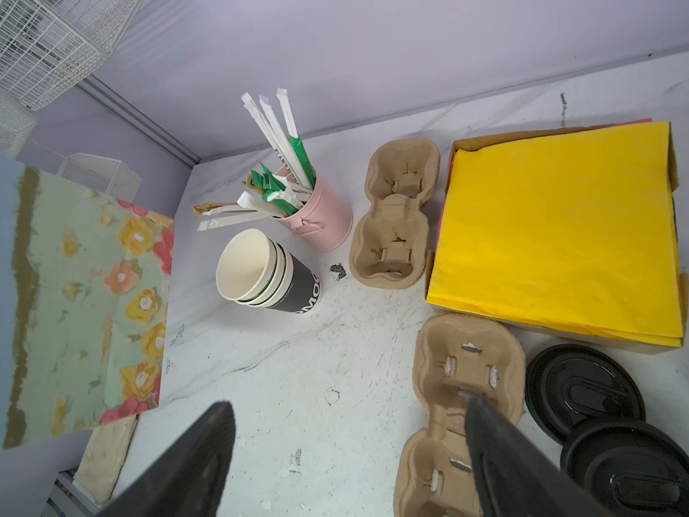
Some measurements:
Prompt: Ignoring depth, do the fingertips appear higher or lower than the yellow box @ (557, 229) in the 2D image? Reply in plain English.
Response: In the 2D image, the fingertips appear lower than the yellow box @ (557, 229).

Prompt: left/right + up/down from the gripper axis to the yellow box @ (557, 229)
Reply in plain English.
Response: Shift 22.1 cm to the right and 3.4 cm down.

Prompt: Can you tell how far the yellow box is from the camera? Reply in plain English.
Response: It's roughly 30.3 cm from the lens.

